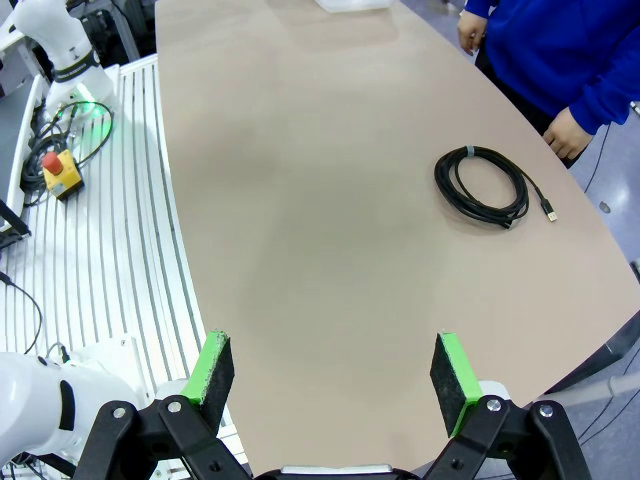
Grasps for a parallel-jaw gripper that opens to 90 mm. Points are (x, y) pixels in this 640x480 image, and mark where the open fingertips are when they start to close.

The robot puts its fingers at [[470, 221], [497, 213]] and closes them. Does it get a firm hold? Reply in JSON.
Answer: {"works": false, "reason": "finger_hits_object"}

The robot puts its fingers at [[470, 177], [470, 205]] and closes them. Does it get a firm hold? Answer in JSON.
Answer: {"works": false, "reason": "too_narrow"}

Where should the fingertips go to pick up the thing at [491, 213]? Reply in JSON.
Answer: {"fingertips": [[434, 155], [459, 171]]}

